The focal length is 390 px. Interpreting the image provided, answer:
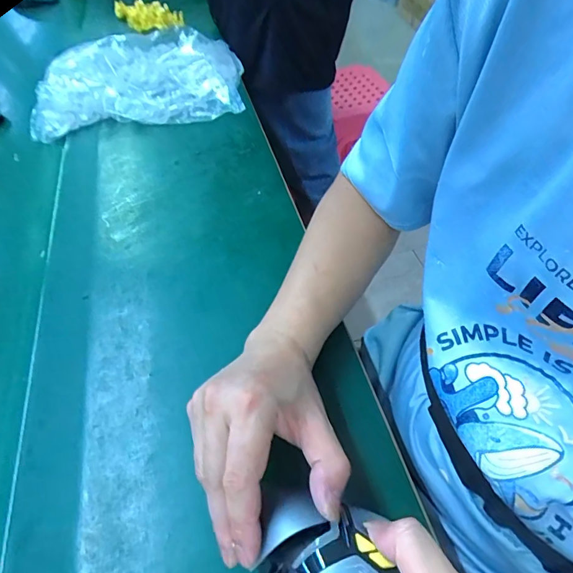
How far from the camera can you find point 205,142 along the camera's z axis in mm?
603

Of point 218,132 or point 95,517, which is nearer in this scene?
point 95,517

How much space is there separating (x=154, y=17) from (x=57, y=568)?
44.70 inches

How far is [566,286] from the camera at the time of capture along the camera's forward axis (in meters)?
0.211

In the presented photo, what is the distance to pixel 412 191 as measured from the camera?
322mm

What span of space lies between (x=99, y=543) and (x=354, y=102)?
3.875ft

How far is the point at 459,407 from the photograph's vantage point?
294 millimetres

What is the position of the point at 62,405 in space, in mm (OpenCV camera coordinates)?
(-196, 104, 344)

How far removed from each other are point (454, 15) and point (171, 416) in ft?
1.167

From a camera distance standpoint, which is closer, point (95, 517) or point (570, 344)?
point (570, 344)

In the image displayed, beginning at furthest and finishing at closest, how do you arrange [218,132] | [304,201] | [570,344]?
[304,201]
[218,132]
[570,344]

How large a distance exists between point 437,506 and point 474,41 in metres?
0.369

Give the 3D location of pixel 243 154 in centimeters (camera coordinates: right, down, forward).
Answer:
(-6.4, -19.5, 57.7)

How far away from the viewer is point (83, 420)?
0.337 metres

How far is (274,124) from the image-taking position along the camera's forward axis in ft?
2.805

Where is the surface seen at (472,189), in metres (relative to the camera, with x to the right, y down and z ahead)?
(0.121, -0.063, 0.255)

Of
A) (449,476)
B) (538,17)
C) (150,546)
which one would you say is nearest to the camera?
(538,17)

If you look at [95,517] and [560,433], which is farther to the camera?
[95,517]

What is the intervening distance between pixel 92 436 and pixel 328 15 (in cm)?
82.5

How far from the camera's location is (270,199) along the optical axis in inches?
20.47

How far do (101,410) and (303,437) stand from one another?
194 mm

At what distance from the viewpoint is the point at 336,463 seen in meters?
0.238

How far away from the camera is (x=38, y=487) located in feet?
1.006
